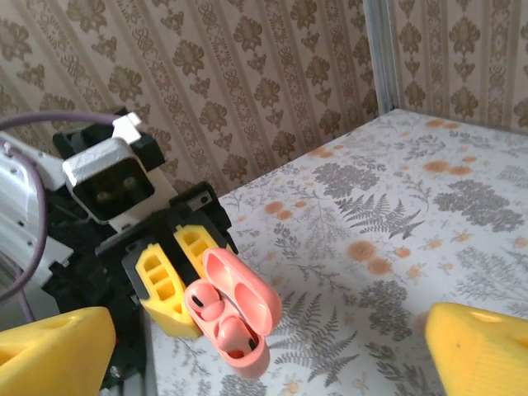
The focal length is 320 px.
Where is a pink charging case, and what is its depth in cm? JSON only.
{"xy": [250, 299], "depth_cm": 16.0}
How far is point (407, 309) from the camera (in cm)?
36.9
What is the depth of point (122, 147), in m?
0.193
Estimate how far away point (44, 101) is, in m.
0.613
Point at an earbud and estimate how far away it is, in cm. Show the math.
Location: (235, 337)
Opposite edges: (223, 321), (241, 351)
Apparent size = √((241 − 223)² + (351 − 321)²) = 35 px
True size ≈ 1.7 cm
Depth = focal length × true size / apparent size = 320 × 1.7 / 35 = 15.5 cm
